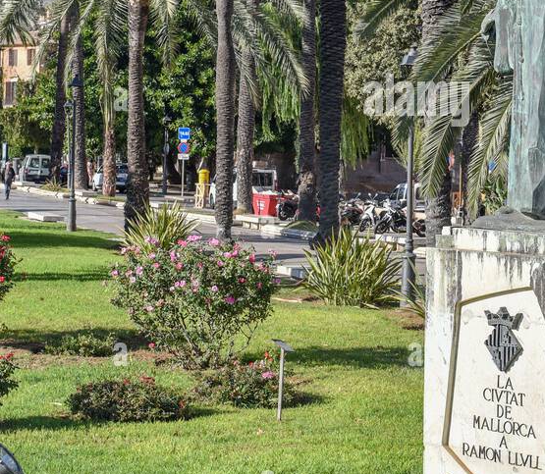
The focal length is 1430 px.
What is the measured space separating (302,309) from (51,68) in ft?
186

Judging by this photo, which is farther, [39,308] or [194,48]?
[194,48]

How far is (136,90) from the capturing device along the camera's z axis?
32766 mm

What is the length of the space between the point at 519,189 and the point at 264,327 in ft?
35.7

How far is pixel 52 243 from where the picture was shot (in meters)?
32.4

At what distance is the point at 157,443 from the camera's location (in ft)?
38.1

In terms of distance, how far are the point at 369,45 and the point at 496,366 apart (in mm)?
46188

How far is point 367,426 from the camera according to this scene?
12389 millimetres

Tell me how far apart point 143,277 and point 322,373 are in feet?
7.02

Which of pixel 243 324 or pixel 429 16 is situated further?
pixel 429 16

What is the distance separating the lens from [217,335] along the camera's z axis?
1496cm

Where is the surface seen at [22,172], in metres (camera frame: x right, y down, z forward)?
(-12.94, -3.41, 75.99)

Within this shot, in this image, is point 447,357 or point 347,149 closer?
point 447,357

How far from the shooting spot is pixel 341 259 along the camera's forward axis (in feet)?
73.6

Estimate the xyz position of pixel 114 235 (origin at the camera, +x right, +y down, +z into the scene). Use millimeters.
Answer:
(-4066, -68, 37729)

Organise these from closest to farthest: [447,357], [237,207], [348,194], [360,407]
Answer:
1. [447,357]
2. [360,407]
3. [237,207]
4. [348,194]

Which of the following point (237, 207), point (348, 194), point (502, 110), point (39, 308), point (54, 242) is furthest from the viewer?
point (348, 194)

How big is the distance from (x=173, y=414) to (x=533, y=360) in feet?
18.9

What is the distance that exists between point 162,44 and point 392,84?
8087 mm

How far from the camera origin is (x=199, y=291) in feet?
48.3

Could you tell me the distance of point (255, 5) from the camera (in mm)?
41635

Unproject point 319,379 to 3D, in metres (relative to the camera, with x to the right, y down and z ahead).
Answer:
(0.49, 1.47, 14.98)

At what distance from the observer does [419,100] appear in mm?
19815
